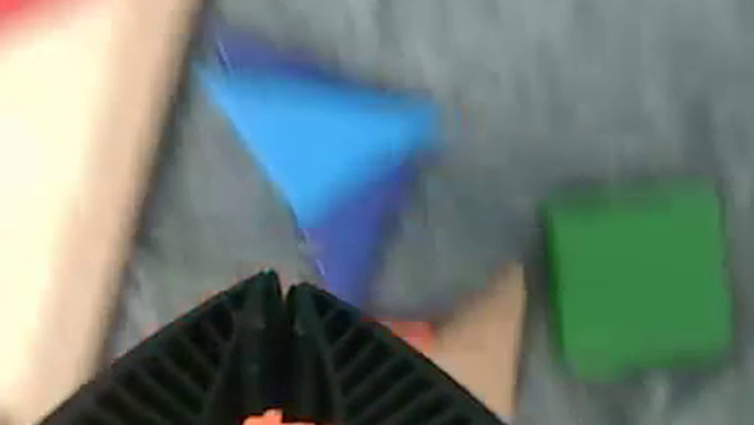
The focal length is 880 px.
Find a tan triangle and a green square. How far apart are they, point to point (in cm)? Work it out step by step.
Tan triangle: pixel (478, 340), depth: about 18.2 cm
Green square: pixel (638, 262), depth: about 18.2 cm
Gap across the image: about 3.7 cm
Depth gap = 18.2 - 18.2 = 0.0 cm
Total distance = sqrt(gap across the image^2 + depth gap^2) = sqrt(3.7^2 + 0.0^2) = 3.7 cm
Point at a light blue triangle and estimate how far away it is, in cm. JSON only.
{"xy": [322, 137], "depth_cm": 17.3}
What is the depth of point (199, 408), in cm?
10.1
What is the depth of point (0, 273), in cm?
17.6
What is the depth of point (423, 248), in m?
0.19
